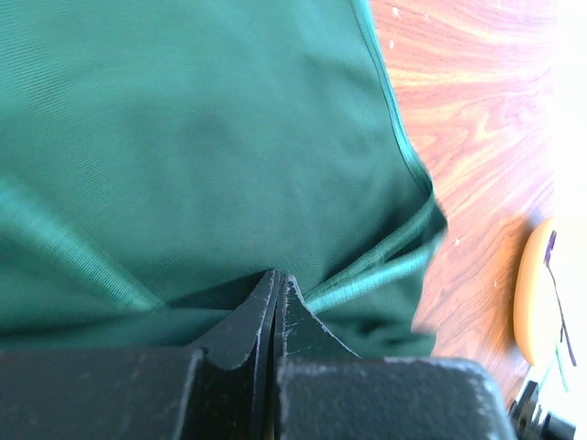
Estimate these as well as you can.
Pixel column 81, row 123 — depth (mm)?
99 millimetres
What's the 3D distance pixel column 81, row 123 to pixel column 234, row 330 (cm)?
7.1 centimetres
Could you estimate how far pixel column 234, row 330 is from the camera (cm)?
8.7 centimetres
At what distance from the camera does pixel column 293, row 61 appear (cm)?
15.2 centimetres
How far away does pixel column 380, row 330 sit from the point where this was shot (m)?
0.211 metres
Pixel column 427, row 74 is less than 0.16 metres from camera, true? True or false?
False
